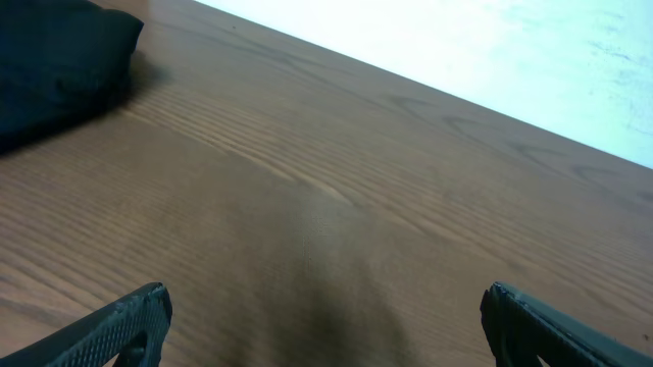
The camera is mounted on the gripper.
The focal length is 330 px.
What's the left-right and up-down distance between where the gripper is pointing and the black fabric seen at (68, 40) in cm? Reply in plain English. To center the black fabric seen at (68, 40) on the tool axis, the gripper moves 23.3 centimeters left and 5.9 centimeters up.
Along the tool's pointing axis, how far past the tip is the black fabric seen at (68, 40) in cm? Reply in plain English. The forward distance from the fingertips along the approach axis to the black fabric seen at (68, 40) is 25.0 centimeters.
